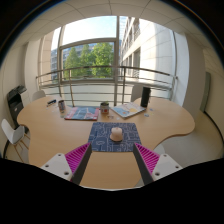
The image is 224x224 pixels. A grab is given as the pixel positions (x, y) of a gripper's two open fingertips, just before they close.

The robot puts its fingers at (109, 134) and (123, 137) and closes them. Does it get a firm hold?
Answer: Yes

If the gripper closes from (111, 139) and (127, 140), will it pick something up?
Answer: No

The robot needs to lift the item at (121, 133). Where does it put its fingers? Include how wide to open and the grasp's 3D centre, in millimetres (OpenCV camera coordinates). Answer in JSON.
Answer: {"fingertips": [[110, 131], [123, 137]], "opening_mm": 90, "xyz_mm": [29, 132, 495]}

